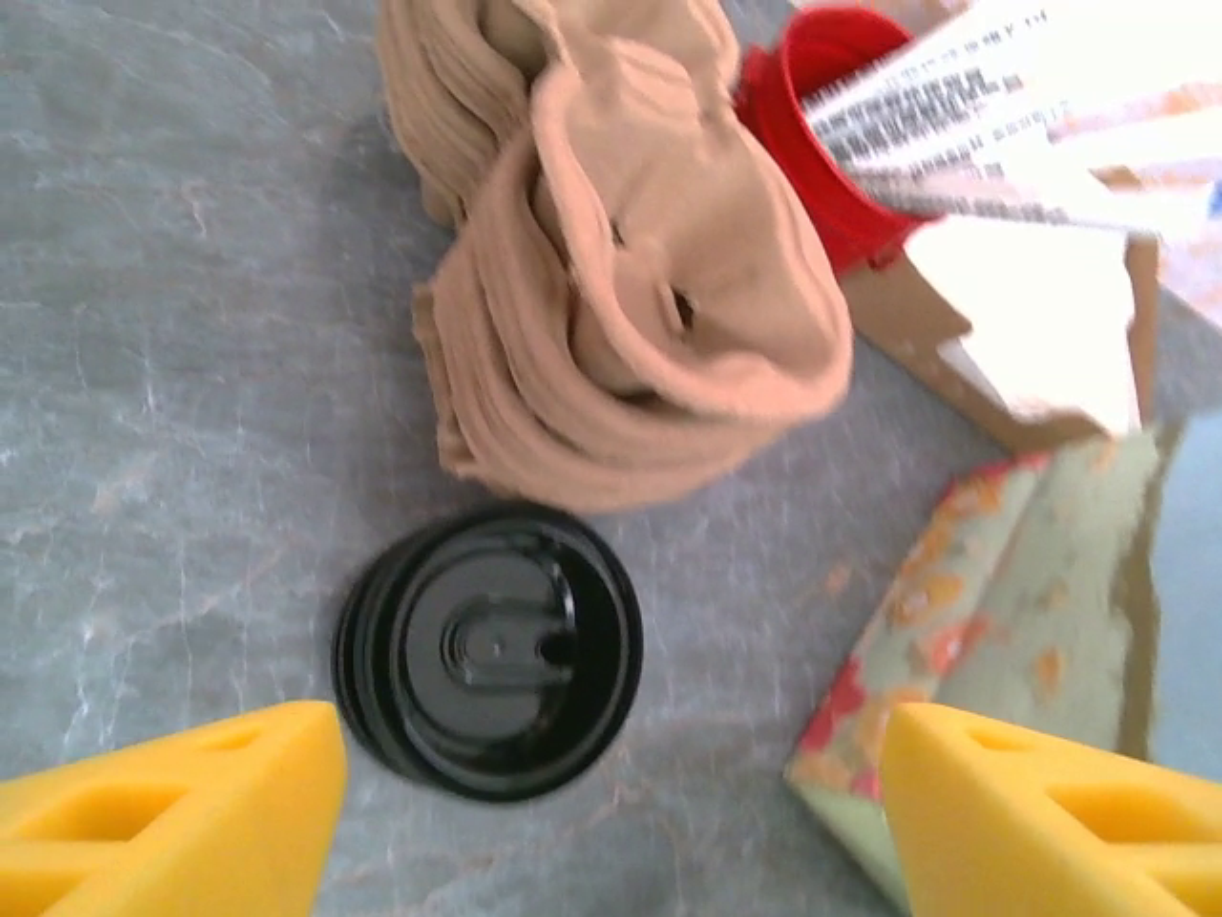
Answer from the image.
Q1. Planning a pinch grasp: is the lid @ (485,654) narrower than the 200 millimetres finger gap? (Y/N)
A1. Y

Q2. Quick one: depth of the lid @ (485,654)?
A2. 23.8 centimetres

